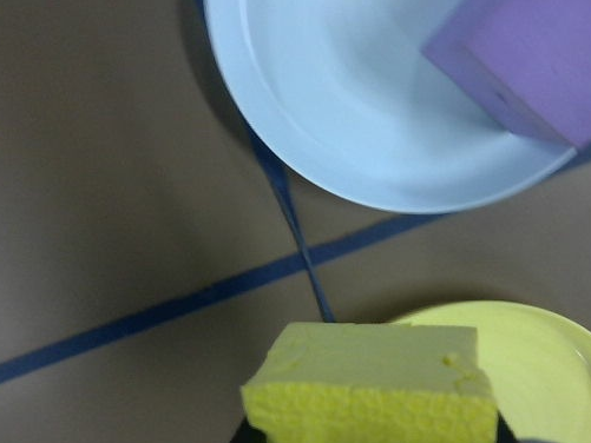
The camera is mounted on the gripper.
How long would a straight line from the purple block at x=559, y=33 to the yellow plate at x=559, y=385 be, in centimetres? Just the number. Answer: 19.0
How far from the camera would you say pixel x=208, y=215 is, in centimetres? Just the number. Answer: 26.4
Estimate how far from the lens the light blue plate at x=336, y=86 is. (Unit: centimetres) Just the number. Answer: 24.6
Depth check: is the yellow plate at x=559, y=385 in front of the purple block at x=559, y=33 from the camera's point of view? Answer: No.
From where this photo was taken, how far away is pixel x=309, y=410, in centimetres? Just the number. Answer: 12.6
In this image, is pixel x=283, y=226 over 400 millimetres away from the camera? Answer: No.
